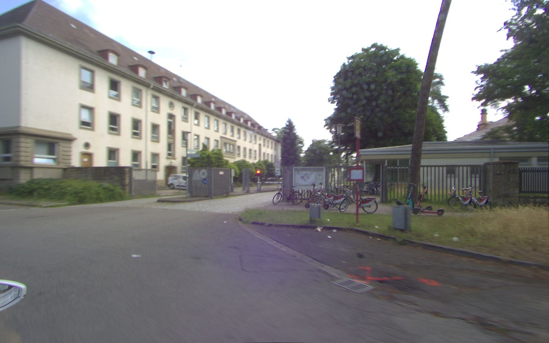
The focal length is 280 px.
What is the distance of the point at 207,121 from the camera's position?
5123 centimetres

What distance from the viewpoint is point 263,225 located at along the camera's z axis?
976 centimetres

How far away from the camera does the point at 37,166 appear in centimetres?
2210

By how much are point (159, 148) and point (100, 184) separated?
1548 cm

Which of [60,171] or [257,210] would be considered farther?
[60,171]

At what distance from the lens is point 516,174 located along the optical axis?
547 inches

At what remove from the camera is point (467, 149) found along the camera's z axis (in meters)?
22.1

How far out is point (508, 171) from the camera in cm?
1397

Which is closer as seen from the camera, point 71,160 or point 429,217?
point 429,217

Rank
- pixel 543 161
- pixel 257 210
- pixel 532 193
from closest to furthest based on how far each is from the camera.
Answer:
pixel 257 210, pixel 532 193, pixel 543 161

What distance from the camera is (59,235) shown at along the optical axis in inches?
288

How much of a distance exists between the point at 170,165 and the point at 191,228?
103 ft

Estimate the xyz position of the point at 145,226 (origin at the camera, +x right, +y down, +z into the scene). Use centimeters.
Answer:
(-409, 151, 891)

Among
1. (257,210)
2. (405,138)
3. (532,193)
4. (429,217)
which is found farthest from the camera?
(405,138)

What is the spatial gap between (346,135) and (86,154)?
2706 centimetres

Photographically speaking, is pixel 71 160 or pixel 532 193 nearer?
pixel 532 193

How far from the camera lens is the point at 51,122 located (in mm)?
23289

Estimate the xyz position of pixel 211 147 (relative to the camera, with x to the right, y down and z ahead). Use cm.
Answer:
(-1064, -479, 4689)

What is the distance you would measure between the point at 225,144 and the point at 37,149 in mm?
31329

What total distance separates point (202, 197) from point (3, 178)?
16.9 m

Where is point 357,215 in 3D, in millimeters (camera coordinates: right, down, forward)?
(3245, 1479, 11062)

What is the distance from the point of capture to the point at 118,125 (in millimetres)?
29640

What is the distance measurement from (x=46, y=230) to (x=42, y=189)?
1439 centimetres
